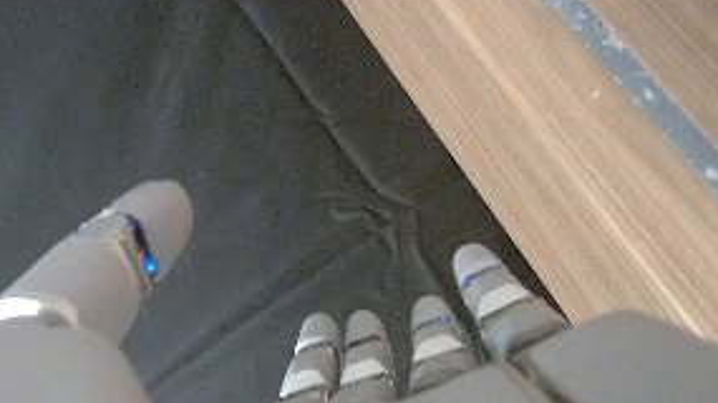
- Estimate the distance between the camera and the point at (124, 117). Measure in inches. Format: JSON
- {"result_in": 23.4}
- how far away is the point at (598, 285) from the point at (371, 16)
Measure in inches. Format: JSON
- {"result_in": 11.3}
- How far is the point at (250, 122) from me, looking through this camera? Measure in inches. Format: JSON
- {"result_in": 22.4}
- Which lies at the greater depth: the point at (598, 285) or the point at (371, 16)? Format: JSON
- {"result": "point at (371, 16)"}
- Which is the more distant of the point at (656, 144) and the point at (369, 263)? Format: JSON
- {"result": "point at (369, 263)"}
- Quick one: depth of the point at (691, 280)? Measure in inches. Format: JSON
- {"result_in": 11.9}
